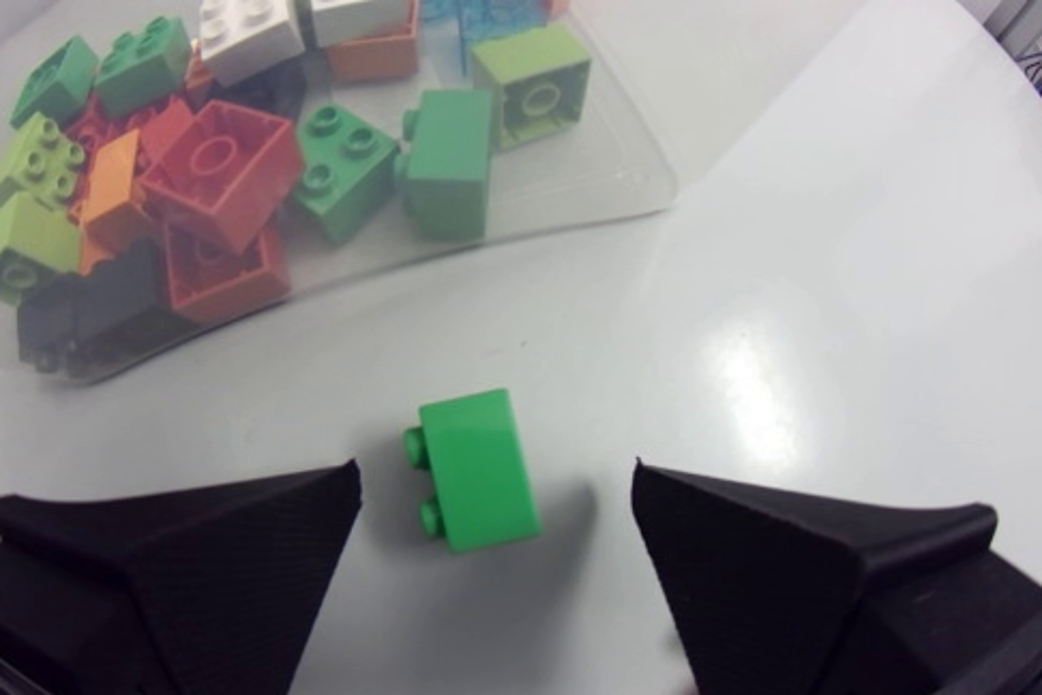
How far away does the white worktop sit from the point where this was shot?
Approximately 5.6 inches.

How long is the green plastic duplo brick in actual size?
It comes to about 1.2 inches.

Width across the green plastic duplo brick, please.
Something like 0.7 inches.

